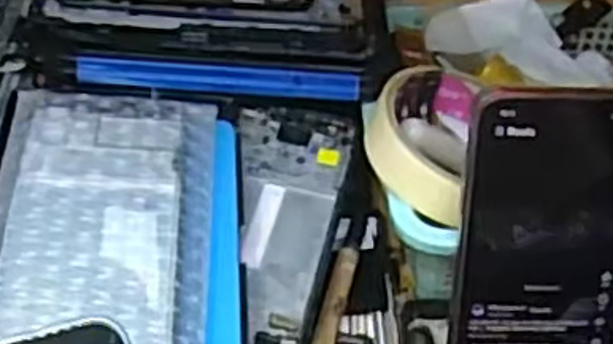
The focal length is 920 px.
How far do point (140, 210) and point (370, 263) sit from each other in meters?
0.14

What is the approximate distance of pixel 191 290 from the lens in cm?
36.1

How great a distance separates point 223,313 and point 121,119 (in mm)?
106

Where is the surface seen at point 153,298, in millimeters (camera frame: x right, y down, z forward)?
(-58, 48, 352)

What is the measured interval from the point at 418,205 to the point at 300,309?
71mm

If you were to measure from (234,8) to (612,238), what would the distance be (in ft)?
0.70

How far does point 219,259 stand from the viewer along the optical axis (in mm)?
383

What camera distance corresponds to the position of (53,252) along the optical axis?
35.9 cm

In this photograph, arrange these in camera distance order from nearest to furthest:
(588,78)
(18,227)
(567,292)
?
(18,227) < (567,292) < (588,78)

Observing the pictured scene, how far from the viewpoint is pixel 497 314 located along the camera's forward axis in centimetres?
40.8

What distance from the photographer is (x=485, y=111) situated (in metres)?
0.37

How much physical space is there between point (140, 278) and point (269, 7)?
0.17 metres

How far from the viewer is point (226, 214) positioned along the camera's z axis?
400 millimetres

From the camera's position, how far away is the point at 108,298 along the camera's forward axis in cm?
34.7

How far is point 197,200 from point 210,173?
0.02 metres

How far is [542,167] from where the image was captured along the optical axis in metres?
0.38

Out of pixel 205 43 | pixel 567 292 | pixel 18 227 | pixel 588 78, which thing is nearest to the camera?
pixel 18 227

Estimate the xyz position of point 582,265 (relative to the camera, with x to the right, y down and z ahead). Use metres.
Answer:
(0.119, 0.041, 0.400)

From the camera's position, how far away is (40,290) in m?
0.35

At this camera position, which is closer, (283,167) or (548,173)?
(548,173)

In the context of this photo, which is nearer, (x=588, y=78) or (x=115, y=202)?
(x=115, y=202)

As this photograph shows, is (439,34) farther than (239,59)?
Yes

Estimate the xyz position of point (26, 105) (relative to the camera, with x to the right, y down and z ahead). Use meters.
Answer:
(-0.127, -0.030, 0.419)
